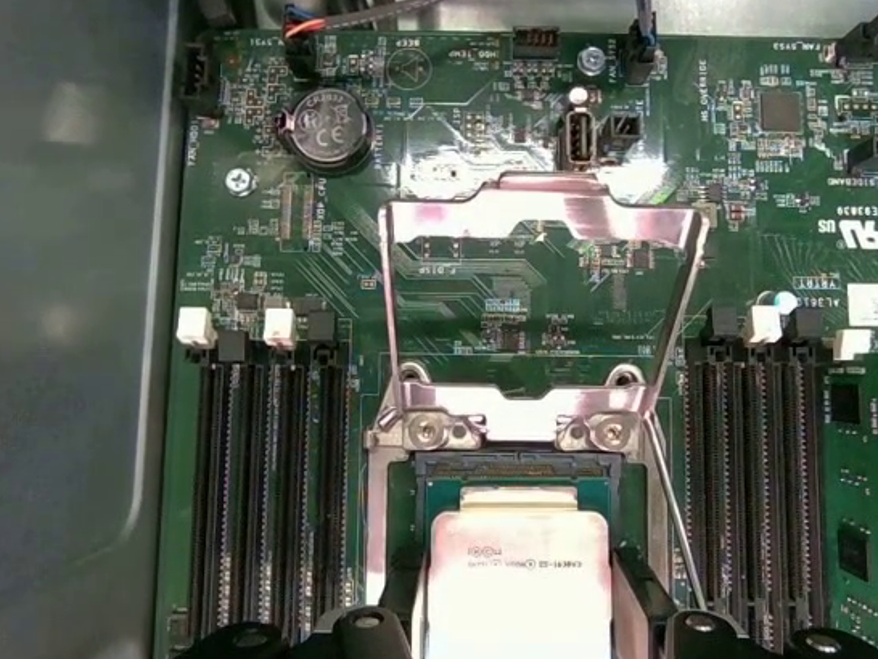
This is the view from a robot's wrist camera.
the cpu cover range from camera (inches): 4.6
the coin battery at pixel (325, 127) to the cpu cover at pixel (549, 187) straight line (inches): 3.0
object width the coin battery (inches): 0.9
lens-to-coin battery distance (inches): 6.5
